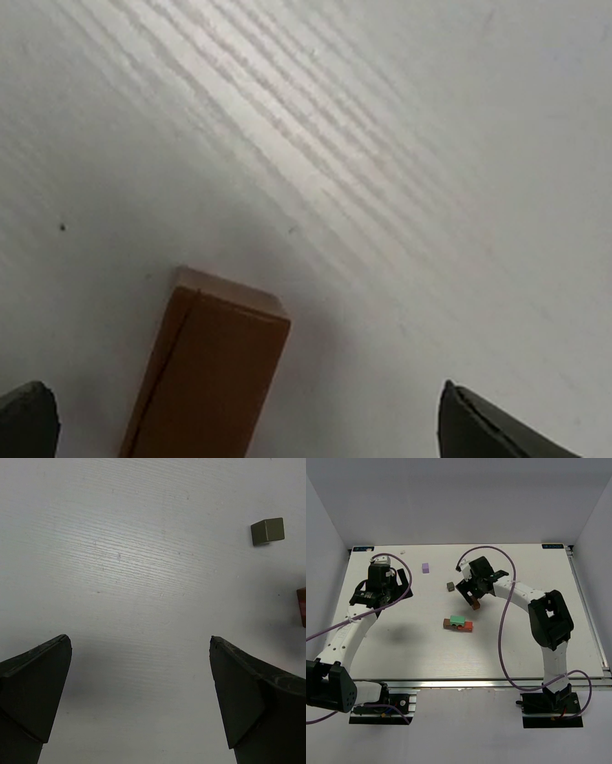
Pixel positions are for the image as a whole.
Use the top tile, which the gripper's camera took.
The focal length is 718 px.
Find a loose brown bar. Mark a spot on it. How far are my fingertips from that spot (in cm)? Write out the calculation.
Where the fingertips would meet: pixel (246, 400), depth ≈ 14.9 cm
Loose brown bar: pixel (200, 402), depth ≈ 17.1 cm
Forward = object depth - fingertip depth = 17.1 - 14.9 = 2.2 cm
Right of the fingertips ≈ -1.2 cm
Down from the fingertips ≈ 0.3 cm
Straight-line distance = √(forward² + right² + down²) = √(2.2² + (-1.2)² + 0.3²) = 2.5 cm
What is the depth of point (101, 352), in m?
0.196
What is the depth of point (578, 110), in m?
0.196
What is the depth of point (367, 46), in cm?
18.5
